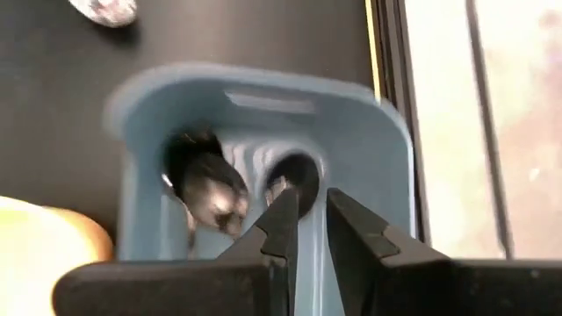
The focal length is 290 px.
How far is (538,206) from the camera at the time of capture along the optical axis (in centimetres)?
143.6

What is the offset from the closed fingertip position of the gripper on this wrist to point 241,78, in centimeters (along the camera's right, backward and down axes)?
(-2.8, -2.0, -5.5)

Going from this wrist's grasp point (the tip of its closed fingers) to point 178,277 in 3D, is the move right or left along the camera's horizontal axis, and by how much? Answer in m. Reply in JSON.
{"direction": "left", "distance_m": 0.023}

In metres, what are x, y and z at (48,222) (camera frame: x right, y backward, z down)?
(-0.133, -0.162, 0.037)

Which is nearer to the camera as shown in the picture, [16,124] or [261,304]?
[261,304]

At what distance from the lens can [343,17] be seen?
24.6cm

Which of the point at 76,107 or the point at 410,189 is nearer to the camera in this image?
the point at 410,189

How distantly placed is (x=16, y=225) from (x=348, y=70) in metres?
0.248

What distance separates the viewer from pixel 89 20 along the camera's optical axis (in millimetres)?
187

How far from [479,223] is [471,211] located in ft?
0.241

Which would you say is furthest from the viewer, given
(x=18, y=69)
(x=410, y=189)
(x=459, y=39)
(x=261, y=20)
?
(x=459, y=39)

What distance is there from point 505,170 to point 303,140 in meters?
1.617

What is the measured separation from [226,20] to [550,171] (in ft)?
6.373

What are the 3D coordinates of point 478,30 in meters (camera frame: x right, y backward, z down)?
(1.002, -1.426, -0.645)

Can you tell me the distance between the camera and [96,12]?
171 millimetres

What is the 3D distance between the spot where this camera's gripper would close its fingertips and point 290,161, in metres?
0.099

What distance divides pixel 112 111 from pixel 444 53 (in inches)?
60.51

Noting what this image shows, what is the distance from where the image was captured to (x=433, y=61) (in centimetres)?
132.1

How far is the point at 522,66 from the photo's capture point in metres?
1.500

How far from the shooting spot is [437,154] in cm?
128.1

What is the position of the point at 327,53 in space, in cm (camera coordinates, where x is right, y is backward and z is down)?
(4.0, -23.8, -8.7)

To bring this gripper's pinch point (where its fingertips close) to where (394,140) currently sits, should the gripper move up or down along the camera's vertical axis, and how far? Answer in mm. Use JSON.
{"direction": "up", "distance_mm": 28}

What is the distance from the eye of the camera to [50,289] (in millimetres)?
35

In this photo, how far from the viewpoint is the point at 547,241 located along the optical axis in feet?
4.685

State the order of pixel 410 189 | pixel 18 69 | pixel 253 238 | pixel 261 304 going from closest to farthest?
pixel 261 304
pixel 253 238
pixel 410 189
pixel 18 69

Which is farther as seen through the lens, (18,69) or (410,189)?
(18,69)

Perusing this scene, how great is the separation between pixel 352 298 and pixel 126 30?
21.2 cm
